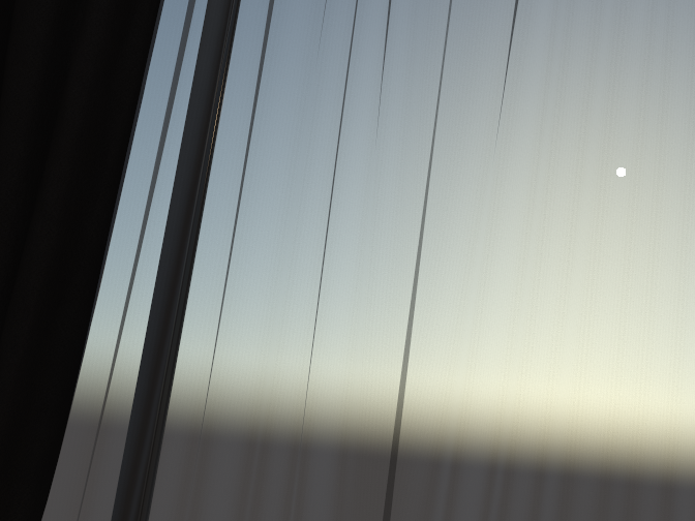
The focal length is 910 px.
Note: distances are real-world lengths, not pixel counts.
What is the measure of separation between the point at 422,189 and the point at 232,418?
68 cm

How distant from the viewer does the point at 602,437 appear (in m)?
1.82

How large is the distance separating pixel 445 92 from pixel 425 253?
15.5 inches

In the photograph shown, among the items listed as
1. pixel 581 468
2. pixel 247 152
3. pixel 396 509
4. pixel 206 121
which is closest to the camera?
pixel 581 468

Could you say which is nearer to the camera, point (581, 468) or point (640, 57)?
point (581, 468)

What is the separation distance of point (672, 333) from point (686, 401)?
0.15m

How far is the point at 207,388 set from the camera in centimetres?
223

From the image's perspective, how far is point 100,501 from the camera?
221cm

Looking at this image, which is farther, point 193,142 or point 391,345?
point 193,142

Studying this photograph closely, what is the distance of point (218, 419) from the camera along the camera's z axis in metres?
2.13

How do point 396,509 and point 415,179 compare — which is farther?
point 415,179

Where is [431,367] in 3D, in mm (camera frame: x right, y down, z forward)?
(183, 235, 1998)

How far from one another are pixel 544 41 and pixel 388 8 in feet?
1.29

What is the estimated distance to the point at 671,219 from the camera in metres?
1.87

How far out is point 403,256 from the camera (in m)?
2.08

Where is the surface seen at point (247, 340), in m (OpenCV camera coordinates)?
(-0.23, 0.19, 2.19)

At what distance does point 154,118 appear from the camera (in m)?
2.48

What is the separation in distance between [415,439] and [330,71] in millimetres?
924

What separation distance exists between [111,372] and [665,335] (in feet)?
4.21

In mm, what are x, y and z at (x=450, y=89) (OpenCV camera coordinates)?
(240, -402, 2137)

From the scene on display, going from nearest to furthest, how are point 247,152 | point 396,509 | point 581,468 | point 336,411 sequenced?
point 581,468
point 396,509
point 336,411
point 247,152

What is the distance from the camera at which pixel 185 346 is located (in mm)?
2243

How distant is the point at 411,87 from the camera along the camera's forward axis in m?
2.20
